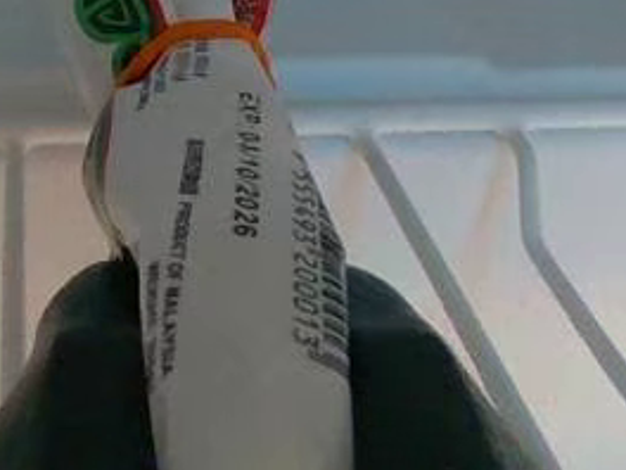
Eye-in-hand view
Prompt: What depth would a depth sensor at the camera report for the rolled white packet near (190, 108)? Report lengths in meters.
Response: 0.089 m

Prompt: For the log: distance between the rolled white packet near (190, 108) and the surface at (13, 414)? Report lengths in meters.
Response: 0.036 m

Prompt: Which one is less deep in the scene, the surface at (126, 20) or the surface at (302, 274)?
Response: The surface at (302, 274)

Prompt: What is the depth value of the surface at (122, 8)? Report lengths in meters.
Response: 0.106 m

